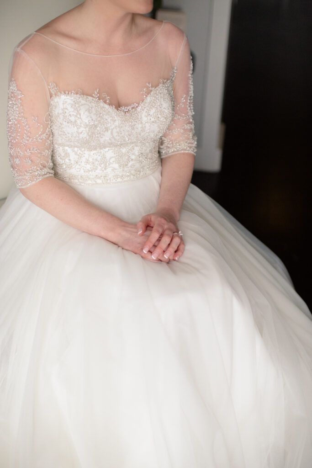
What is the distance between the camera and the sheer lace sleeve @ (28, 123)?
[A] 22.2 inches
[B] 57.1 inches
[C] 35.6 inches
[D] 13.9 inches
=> B
